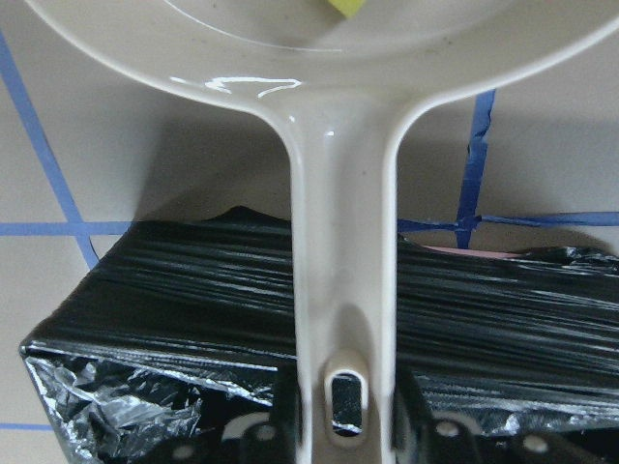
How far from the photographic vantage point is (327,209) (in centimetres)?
12.6

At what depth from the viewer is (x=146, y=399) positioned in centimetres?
22.1

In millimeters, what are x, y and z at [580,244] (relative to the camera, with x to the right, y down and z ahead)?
(158, 6, 262)

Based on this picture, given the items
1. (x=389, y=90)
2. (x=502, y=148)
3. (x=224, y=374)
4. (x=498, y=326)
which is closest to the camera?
(x=389, y=90)

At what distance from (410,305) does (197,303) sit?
0.10 m

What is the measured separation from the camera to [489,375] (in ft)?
0.61

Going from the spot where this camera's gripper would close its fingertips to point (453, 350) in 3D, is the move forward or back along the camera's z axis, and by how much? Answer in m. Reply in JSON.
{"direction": "forward", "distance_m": 0.034}

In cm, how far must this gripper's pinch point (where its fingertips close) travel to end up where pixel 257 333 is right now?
5.1

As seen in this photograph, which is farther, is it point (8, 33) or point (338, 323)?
point (8, 33)

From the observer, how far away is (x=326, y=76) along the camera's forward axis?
14.9 cm

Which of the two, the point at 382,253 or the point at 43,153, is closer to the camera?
the point at 382,253

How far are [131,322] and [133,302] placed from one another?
0.01m

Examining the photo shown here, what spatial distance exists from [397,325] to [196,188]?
13.6 centimetres

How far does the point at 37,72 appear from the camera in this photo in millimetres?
223

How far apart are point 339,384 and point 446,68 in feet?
0.34

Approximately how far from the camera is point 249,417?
12.2 cm

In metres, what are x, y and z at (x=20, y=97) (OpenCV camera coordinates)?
(-0.150, -0.071, 0.232)

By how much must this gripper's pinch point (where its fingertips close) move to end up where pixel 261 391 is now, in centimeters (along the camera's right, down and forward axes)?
(-3.3, 0.9, 2.9)

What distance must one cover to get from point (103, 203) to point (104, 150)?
0.120ft

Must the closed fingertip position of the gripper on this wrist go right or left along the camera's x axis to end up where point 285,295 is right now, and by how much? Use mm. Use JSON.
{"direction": "left", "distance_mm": 24}

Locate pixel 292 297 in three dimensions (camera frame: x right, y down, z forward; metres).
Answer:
(-0.009, 0.030, 0.212)

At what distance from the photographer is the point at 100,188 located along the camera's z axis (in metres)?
0.26

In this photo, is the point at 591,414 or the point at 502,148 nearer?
the point at 591,414

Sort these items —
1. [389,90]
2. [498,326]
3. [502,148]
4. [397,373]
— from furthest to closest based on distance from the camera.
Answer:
1. [502,148]
2. [498,326]
3. [397,373]
4. [389,90]

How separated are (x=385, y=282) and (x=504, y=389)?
0.313ft

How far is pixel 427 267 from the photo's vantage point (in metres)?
0.24

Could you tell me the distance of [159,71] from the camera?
0.13 metres
